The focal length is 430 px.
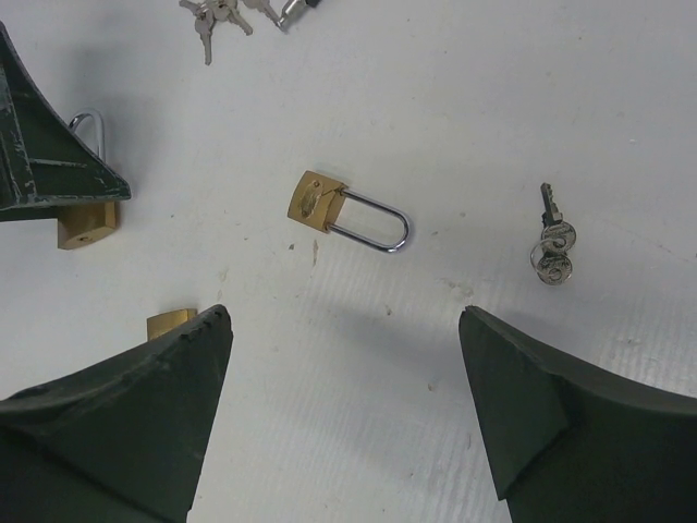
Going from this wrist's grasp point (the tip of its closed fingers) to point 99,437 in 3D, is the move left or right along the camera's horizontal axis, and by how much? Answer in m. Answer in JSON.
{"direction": "left", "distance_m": 0.041}

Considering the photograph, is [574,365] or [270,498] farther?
[270,498]

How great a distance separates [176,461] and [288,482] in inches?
5.89

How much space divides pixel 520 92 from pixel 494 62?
22 mm

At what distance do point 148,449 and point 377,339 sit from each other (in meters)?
0.147

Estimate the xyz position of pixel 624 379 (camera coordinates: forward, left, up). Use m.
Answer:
(0.083, -0.054, -0.023)

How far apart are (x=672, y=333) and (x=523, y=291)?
2.34 inches

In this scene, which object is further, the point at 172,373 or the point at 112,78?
the point at 112,78

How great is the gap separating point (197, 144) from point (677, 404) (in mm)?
301

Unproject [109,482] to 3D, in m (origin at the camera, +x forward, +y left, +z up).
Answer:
(0.074, 0.043, -0.038)

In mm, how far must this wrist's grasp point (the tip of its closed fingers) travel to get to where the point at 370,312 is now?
79

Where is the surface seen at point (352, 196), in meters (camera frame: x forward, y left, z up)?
(0.239, -0.001, 0.038)

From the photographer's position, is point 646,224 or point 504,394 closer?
point 504,394

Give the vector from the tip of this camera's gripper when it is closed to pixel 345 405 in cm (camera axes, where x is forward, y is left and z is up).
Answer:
(7.6, 0.1, -5.8)

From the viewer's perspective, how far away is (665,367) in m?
0.171

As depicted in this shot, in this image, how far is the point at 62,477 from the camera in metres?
0.063

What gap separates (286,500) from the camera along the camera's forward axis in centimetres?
23.2

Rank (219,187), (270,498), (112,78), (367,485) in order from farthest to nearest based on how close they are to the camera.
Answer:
(112,78)
(219,187)
(270,498)
(367,485)

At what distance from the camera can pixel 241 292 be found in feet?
0.868

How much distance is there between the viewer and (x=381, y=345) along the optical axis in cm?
22.2

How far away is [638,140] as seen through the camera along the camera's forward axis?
0.186 m

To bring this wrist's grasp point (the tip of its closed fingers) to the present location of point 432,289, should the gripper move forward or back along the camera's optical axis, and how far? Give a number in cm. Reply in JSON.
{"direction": "forward", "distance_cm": 6.6}

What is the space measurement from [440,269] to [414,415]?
0.243ft

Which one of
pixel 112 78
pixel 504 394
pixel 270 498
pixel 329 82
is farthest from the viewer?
pixel 112 78

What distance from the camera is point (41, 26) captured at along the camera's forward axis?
1.336ft

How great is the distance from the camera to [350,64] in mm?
255

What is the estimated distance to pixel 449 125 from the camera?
0.734 ft
